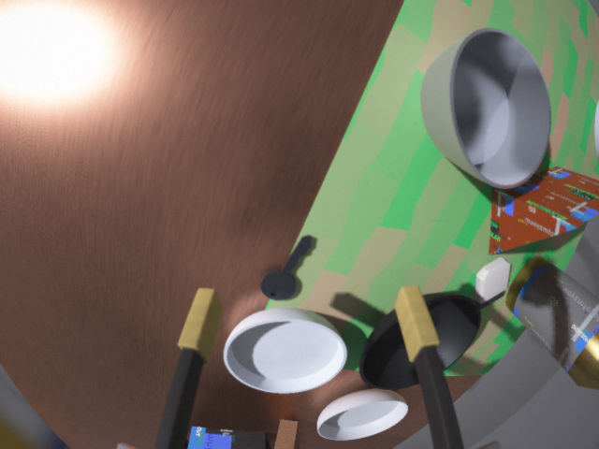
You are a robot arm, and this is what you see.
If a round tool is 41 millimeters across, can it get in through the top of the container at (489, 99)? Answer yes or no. yes
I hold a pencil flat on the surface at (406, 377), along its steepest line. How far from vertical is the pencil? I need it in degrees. approx. 27°
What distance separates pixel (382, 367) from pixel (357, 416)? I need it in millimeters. approx. 122 millimeters
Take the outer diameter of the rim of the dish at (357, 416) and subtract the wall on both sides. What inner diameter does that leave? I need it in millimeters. approx. 103 millimeters
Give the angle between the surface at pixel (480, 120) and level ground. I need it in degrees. approx. 0°
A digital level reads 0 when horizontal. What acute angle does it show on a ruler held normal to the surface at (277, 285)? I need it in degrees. approx. 90°
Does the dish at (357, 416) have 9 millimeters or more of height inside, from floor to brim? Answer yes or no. yes
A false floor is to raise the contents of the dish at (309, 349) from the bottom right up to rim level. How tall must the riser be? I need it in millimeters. approx. 12 millimeters
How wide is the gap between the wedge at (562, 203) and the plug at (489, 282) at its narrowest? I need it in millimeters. approx. 7 millimeters
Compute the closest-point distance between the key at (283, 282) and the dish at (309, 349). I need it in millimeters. approx. 7 millimeters
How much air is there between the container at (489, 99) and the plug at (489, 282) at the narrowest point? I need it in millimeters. approx. 85 millimeters
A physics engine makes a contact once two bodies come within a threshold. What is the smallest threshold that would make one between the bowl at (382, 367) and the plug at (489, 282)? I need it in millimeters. approx. 22 millimeters
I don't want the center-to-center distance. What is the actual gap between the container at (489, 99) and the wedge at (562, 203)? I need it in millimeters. approx. 18 millimeters
